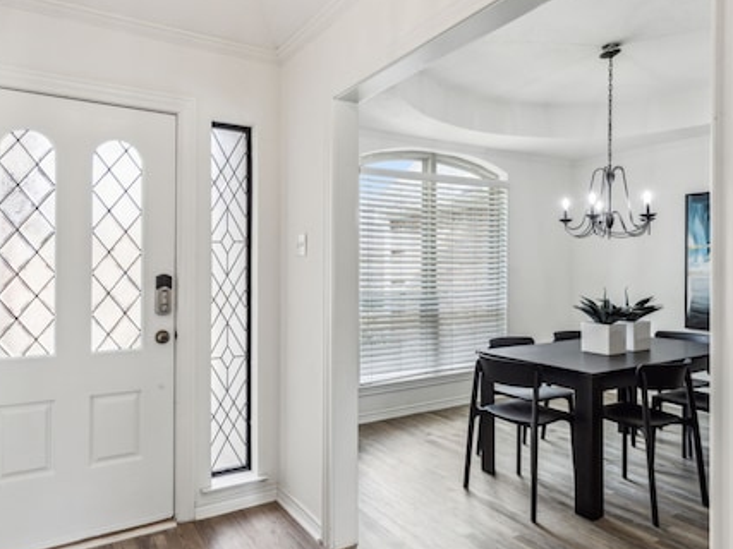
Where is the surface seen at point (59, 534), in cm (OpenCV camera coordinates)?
(-136, 115, 228)

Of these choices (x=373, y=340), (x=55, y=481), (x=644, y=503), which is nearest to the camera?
(x=55, y=481)

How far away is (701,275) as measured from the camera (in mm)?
4807

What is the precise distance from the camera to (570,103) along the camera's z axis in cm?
468

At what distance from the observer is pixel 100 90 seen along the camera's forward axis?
7.66ft

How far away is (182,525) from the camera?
2.53 m

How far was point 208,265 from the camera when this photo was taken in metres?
2.60

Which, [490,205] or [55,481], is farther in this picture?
[490,205]

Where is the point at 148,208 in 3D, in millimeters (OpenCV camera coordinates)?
(-1029, -311, 2452)

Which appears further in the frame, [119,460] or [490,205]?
[490,205]

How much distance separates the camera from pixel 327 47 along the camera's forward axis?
2472 millimetres

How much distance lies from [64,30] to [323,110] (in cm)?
120

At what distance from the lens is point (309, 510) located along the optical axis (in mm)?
2565

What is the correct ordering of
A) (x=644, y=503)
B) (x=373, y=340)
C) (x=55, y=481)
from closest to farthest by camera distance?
(x=55, y=481), (x=644, y=503), (x=373, y=340)

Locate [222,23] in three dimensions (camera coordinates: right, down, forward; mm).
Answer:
(-704, -1222, 2550)

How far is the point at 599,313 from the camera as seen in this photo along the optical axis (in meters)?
3.40

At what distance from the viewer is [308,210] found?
2594 millimetres

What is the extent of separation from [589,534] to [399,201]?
2766 mm

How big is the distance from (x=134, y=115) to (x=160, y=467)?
168cm

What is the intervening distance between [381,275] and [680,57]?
2530 mm

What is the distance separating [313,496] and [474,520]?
820 millimetres

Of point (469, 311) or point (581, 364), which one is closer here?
point (581, 364)

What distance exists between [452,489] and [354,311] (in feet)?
4.38
